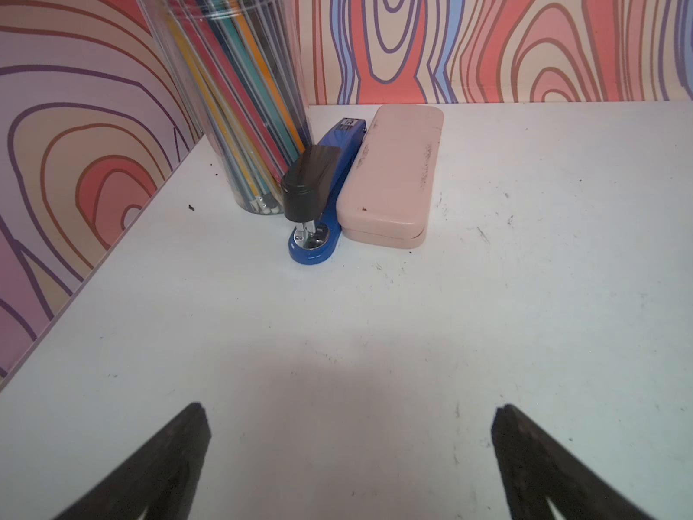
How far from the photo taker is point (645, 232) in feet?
0.71

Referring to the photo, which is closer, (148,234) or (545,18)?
(148,234)

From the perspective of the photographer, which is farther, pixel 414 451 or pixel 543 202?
pixel 543 202

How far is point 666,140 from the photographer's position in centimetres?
28.1

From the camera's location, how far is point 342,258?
8.78 inches

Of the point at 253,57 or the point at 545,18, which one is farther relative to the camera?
the point at 545,18

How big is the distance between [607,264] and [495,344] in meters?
0.11

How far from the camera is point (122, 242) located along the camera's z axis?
0.827 feet

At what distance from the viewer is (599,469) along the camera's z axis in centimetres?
13.7

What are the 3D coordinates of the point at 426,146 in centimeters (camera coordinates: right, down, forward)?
(7.0, -9.3, 25.1)

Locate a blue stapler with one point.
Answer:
[320, 216]

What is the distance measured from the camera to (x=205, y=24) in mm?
157

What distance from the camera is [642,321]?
177 mm

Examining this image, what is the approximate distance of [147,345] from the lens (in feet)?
0.63

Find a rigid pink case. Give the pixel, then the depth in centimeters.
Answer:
(393, 180), 22.6 centimeters

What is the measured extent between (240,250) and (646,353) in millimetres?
272

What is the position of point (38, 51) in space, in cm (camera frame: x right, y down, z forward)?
(-25.5, -16.1, 23.8)

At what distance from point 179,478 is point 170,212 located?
243mm

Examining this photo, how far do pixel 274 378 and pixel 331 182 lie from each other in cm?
13.0
